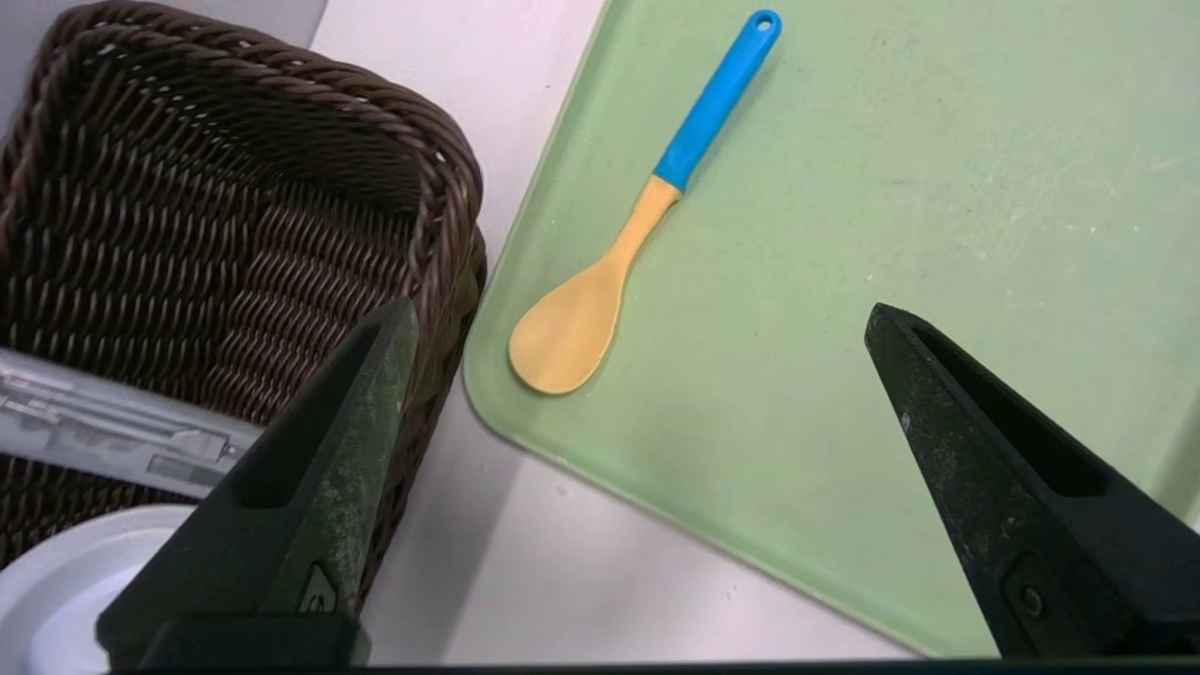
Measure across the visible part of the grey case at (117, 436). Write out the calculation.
Real size ≈ 3.7 cm
Edge pixels: (105, 476), (132, 388)
Size in pixels = √((132 - 105)² + (476 - 388)²) = 92 px
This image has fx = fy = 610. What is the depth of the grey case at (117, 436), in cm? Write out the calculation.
Distance = focal length · real size / size in pixels = 610 · 3.7 / 92 = 24.5 cm
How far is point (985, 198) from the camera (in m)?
0.23
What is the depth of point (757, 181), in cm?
25.0
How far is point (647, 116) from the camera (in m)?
0.27
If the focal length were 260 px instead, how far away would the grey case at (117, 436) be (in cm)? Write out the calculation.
Distance = focal length · real size / size in pixels = 260 · 3.7 / 92 = 10.5 cm
